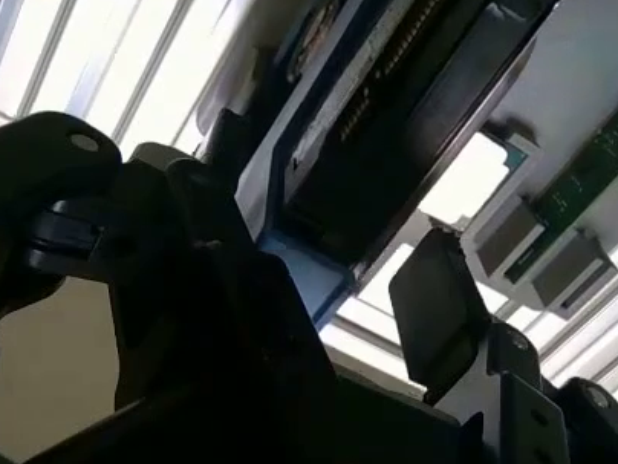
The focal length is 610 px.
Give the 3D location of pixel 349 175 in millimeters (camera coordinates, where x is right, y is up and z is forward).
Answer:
(7, 10, 110)

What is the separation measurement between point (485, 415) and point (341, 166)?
0.158 feet

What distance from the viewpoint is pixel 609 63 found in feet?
0.801

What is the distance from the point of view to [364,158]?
109 mm

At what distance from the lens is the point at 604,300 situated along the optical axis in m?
0.321

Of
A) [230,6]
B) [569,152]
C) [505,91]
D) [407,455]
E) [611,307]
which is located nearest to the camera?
[407,455]

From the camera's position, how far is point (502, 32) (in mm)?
95

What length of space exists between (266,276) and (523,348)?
2.26 inches

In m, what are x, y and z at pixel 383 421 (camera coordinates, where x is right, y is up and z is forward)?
(0.011, -0.028, 0.088)

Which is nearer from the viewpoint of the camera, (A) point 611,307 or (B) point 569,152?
(B) point 569,152

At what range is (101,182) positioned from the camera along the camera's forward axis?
100 millimetres

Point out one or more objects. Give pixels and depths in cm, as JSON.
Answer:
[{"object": "disk", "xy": [403, 101], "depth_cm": 10.3}]

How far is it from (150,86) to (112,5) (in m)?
0.036

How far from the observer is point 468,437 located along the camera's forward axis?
0.308 feet

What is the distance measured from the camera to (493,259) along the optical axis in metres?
0.280

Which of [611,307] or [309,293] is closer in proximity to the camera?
[309,293]

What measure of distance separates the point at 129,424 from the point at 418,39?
72mm

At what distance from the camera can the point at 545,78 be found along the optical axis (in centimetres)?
24.8
